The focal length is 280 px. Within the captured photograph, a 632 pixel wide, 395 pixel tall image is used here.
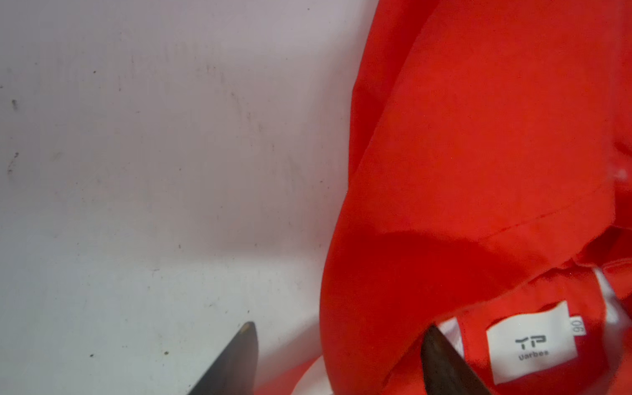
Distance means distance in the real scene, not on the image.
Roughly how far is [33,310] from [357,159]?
179mm

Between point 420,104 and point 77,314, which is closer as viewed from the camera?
point 420,104

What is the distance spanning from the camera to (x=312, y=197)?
0.148m

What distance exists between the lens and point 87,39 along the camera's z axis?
154 millimetres

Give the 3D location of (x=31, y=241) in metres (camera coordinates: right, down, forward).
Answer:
(-0.145, 0.021, 0.155)

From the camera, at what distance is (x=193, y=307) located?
0.151m

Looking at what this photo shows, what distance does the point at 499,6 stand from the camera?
4.27 inches

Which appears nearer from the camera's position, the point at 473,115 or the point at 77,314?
the point at 473,115

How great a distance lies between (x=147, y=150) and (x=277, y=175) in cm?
6.9

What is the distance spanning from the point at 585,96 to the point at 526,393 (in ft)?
0.442

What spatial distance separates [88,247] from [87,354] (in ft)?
0.163

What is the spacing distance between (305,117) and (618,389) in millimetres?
195

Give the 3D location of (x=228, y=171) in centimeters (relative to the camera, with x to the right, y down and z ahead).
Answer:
(-4.5, -1.3, 15.0)

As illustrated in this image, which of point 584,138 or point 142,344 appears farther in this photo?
point 142,344

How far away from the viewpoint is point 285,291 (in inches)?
5.87

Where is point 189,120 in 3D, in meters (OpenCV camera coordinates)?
(-0.066, -0.039, 0.151)

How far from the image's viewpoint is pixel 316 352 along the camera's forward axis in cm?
14.9

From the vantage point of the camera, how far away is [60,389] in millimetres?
154

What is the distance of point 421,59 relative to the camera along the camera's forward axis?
11.4cm

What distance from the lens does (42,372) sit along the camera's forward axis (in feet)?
0.506

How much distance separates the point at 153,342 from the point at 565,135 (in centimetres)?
21.5
